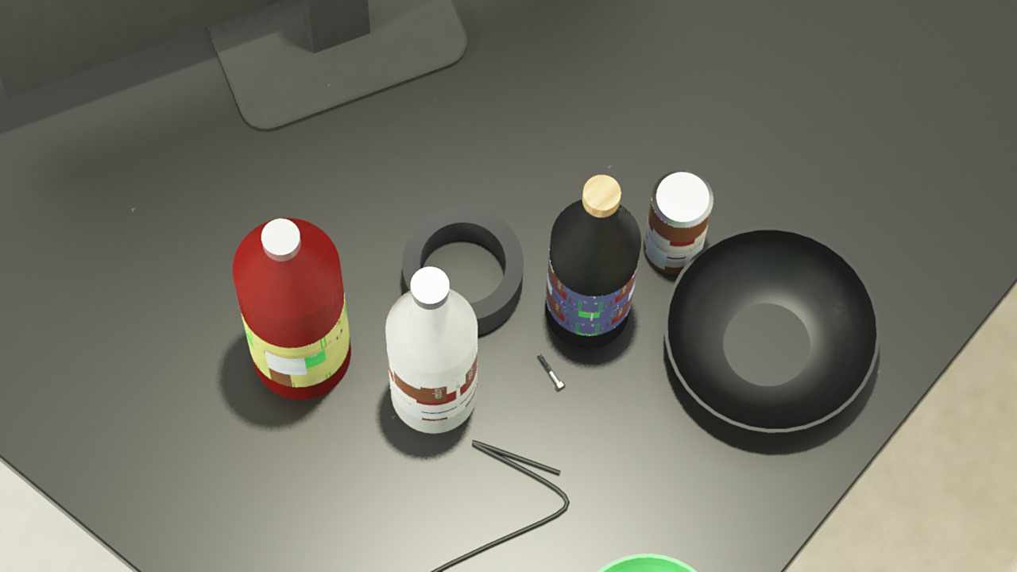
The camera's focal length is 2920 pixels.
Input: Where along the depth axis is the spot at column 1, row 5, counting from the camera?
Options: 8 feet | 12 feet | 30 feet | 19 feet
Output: 8 feet
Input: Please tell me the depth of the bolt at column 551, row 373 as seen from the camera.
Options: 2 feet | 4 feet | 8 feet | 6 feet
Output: 8 feet
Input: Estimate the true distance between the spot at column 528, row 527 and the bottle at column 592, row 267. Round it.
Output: 1 foot.
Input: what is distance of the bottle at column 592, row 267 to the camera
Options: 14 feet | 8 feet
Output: 8 feet
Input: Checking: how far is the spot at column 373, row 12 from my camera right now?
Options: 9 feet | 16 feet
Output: 9 feet
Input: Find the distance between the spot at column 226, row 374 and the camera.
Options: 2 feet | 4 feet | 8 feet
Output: 8 feet
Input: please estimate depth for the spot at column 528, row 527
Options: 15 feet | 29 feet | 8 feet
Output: 8 feet
